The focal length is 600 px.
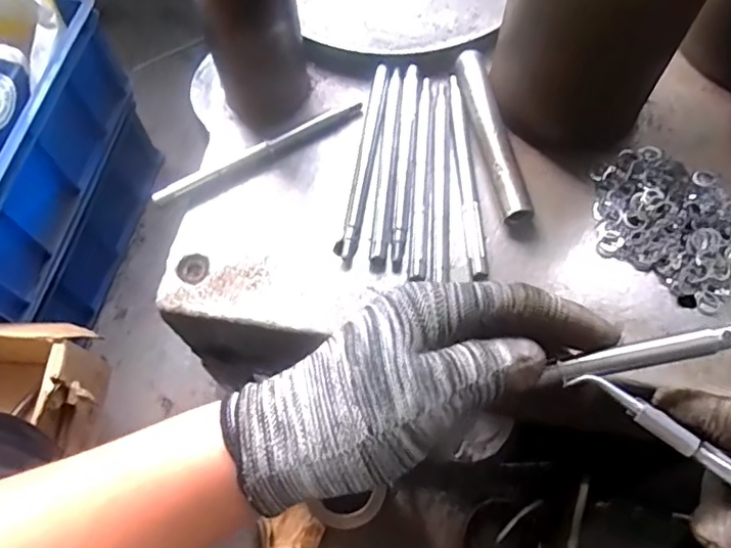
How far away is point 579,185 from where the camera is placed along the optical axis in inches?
16.62

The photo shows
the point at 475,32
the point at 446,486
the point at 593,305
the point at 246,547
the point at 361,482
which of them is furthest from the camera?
the point at 446,486

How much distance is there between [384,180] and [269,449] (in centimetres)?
22.7

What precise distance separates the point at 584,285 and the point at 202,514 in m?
0.270

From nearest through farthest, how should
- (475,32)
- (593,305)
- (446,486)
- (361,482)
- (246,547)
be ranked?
(361,482) < (593,305) < (475,32) < (246,547) < (446,486)

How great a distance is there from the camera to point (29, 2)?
0.677m

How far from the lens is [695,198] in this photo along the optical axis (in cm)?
39.9

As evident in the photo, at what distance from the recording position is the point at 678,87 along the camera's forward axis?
1.499 feet

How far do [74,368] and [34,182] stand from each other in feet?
0.748

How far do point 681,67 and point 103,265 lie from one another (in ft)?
2.472

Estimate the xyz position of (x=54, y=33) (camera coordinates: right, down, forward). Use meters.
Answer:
(-0.358, -0.277, 0.698)

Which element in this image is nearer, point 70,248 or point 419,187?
point 419,187

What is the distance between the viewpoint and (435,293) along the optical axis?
0.255 meters

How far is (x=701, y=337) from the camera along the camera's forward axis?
0.832ft

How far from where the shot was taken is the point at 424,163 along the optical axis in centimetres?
42.1

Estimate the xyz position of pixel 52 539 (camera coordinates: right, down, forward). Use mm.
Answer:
(-122, 103, 233)

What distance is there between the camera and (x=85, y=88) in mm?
744

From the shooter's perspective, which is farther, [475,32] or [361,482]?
[475,32]

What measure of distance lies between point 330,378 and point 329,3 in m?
0.338

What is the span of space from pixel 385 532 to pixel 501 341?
1.828 ft

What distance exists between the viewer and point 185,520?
24.3cm

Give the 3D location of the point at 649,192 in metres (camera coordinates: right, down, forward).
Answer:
(0.190, -0.054, 0.401)

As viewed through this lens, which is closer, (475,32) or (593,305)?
(593,305)
